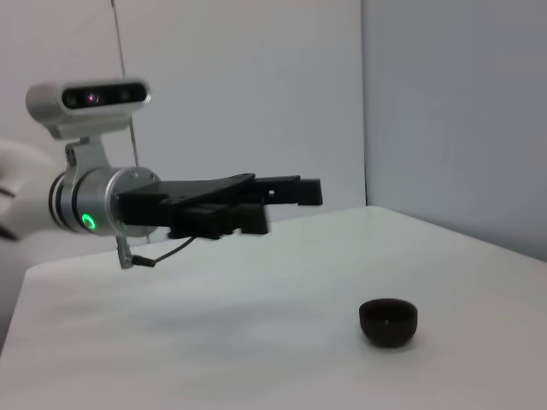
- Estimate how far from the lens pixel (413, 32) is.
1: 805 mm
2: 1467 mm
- 1: 805 mm
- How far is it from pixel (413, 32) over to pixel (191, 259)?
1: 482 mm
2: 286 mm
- 1: 482 mm
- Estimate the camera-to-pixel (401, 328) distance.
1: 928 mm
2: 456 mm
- 2: 456 mm
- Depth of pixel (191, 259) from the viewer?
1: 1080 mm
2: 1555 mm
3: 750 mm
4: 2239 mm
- 3: 750 mm
